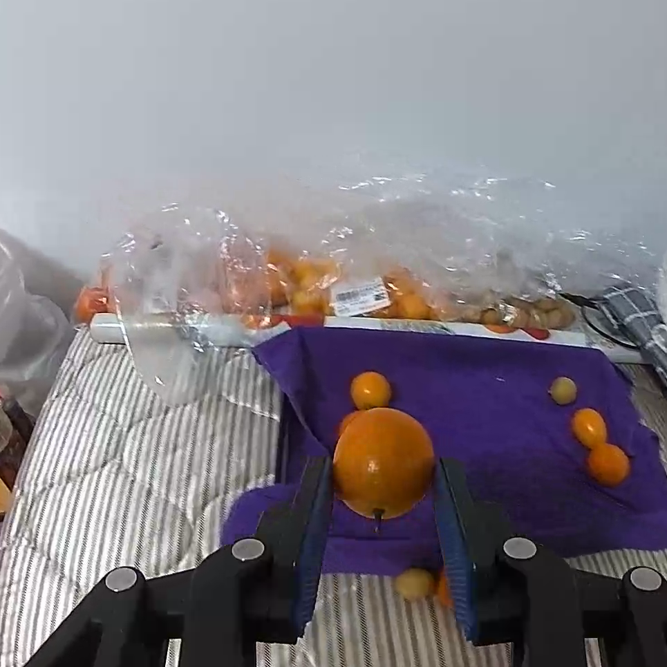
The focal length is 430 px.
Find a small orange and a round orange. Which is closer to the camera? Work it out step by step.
Small orange: pixel (609, 465), depth ≈ 31.6 cm
Round orange: pixel (386, 453), depth ≈ 11.3 cm
Depths: 11.3 < 31.6
Answer: round orange
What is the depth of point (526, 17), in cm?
33.2
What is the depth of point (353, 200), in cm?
43.4
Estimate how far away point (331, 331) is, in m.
0.38
